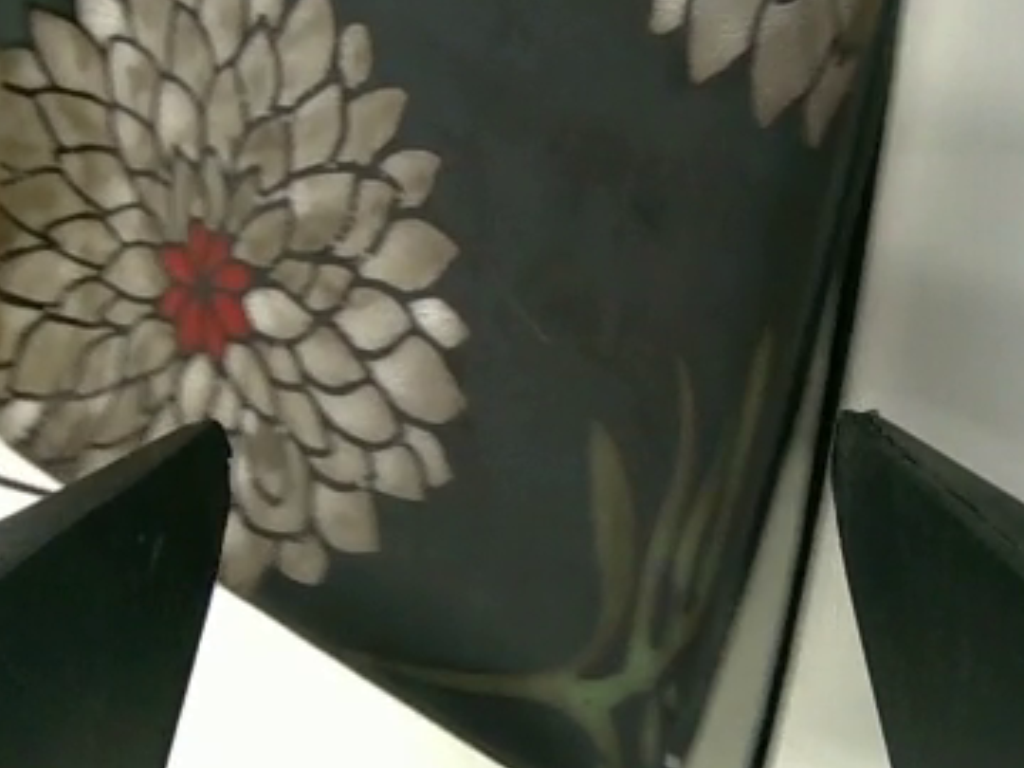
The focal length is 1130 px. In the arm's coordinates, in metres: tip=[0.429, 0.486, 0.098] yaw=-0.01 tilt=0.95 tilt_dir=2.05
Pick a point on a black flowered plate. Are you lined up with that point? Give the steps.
Black flowered plate: pixel (422, 118)
Going straight down, the gripper lands at: (650, 404)
Error right in the image ≈ -0.044 m
Error up in the image ≈ 0.048 m
Image right, in the arm's axes = (cos(yaw), sin(yaw)) = (cos(-0.01), sin(-0.01)) = (1.000, -0.010)
Image up, in the arm's axes = (-sin(yaw), cos(yaw)) = (0.010, 1.000)
Move = error right × image right + error up × image up = -0.044 × (1.000, -0.010) + 0.048 × (0.010, 1.000) = (-0.044, 0.048) m
New position = tip + move = (0.429, 0.486) + (-0.044, 0.048) = (0.385, 0.534) m
Distance to move = √((-0.044)² + 0.048²) = 0.065 m
Lined up (within 0.02 m)? 0.065 ≥ 0.02, so no
